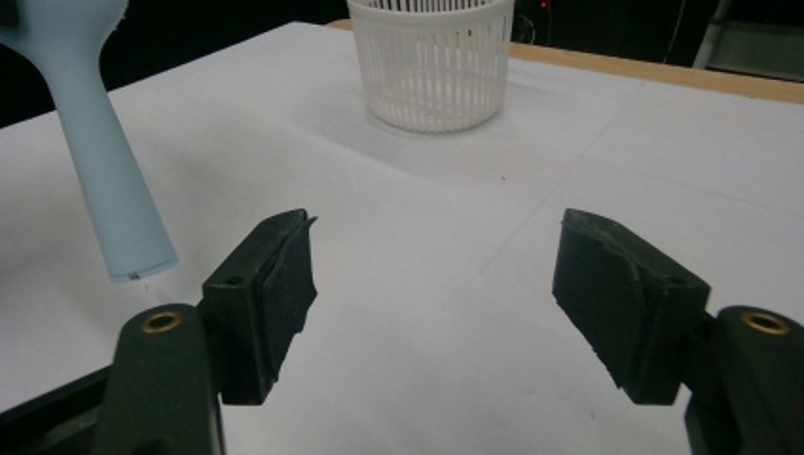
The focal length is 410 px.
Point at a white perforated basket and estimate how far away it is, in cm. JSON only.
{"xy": [431, 42], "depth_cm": 27.9}
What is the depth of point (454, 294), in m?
0.212
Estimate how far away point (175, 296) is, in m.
0.230
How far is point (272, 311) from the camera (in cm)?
7.5
